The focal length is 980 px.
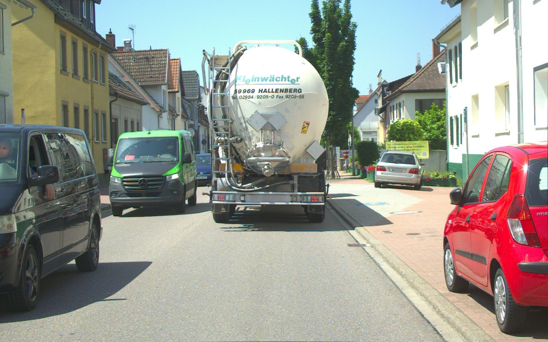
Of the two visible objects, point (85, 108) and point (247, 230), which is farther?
point (85, 108)

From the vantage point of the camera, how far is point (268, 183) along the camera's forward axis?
19484 millimetres

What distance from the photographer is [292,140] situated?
63.1ft

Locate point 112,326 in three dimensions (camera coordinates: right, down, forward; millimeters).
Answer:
(-1441, 1424, 8800)

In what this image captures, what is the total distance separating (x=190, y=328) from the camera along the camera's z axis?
343 inches

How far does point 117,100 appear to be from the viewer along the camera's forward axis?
4870 cm

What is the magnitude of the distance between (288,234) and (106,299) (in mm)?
8538

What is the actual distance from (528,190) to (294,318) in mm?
2701

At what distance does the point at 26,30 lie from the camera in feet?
123

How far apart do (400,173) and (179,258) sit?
23693 millimetres

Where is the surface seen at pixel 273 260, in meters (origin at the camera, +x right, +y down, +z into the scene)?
(0.01, 1.36, 14.29)

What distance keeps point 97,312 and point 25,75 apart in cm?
2945

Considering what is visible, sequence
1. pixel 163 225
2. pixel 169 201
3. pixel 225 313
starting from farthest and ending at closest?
pixel 169 201, pixel 163 225, pixel 225 313

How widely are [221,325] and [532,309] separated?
289 centimetres

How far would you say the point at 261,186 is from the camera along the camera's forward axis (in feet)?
63.8

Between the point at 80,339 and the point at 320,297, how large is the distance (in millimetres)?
3288

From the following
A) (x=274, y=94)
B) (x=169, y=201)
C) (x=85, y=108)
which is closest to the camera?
(x=274, y=94)

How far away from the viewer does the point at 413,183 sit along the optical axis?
123ft

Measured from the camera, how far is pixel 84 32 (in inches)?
1607

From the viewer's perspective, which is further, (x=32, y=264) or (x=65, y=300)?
(x=65, y=300)

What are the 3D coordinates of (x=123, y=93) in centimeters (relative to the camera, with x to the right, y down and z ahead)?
(-747, -369, 4916)

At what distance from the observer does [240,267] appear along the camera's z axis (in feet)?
43.9

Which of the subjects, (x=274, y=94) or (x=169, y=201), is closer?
(x=274, y=94)
